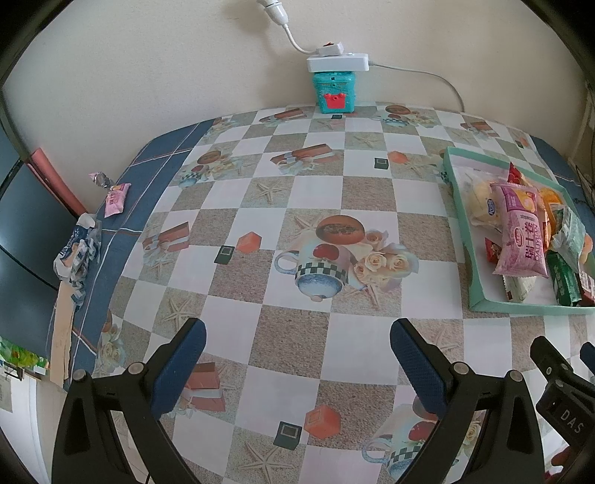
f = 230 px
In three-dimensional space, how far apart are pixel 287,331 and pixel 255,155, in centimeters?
29.0 centimeters or so.
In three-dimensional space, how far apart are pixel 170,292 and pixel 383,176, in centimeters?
31.1 centimeters or so.
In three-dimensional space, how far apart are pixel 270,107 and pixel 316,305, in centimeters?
47.4 centimeters or so.
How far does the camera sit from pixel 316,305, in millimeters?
Pixel 316,305 sits about 209 millimeters away.
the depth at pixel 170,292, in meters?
I'd estimate 0.246 meters.
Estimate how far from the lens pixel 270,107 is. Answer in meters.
0.457 meters or so.
